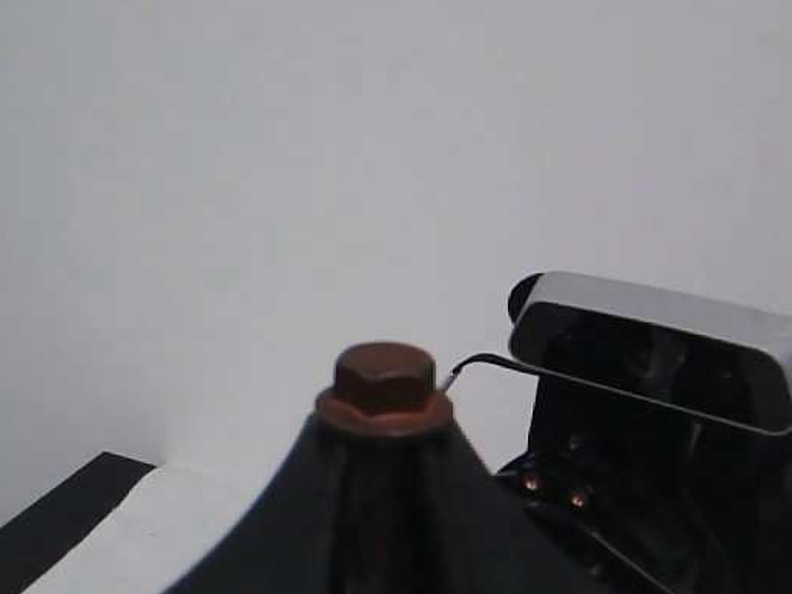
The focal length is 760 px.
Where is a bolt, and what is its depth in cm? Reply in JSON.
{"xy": [386, 386], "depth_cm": 9.9}
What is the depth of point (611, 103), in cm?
57.7
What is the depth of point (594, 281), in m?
0.204
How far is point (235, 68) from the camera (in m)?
0.648
